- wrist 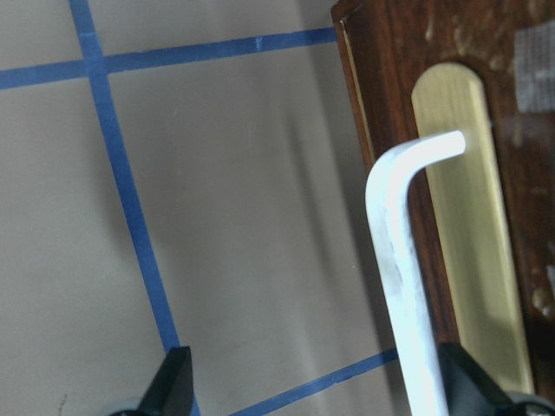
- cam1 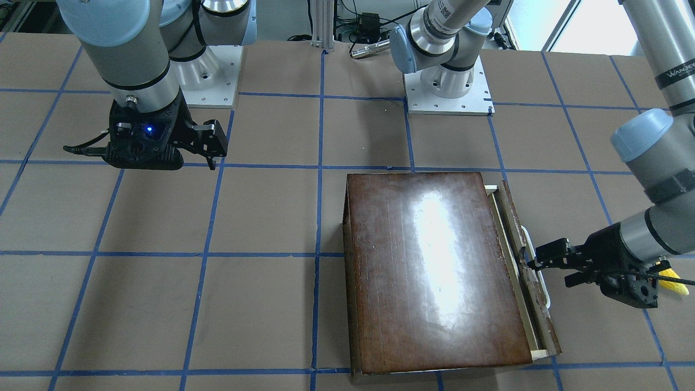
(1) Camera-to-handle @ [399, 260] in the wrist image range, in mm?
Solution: 145 mm
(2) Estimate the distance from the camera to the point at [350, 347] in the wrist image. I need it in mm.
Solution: 298 mm
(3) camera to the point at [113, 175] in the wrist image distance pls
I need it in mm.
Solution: 240 mm
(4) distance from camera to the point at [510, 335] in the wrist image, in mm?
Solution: 165 mm
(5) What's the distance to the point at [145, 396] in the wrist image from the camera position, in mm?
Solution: 113 mm
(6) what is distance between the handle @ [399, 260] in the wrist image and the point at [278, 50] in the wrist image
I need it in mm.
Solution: 179 mm
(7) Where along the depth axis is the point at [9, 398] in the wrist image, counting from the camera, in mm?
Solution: 230 mm
